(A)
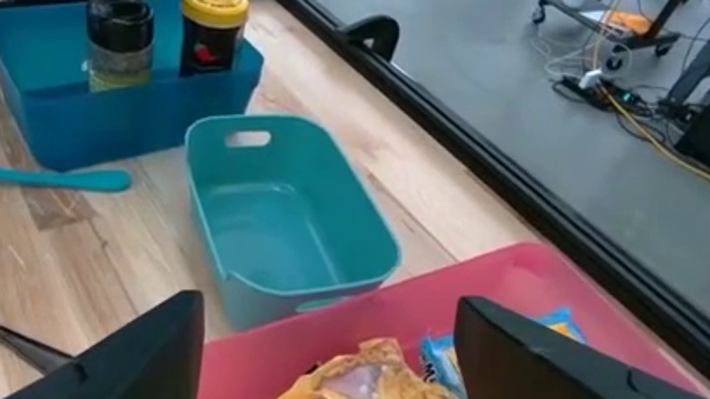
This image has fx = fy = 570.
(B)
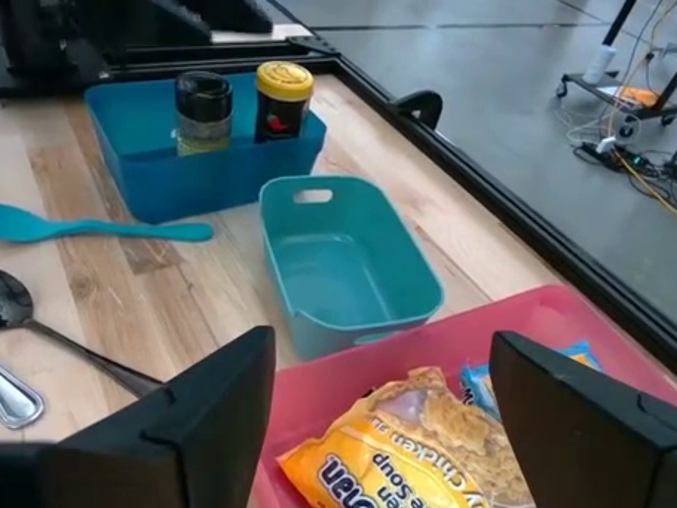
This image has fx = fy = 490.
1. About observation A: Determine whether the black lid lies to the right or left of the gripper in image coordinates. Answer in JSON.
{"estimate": "left"}
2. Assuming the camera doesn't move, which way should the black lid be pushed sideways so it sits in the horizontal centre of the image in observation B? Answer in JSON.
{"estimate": "right"}
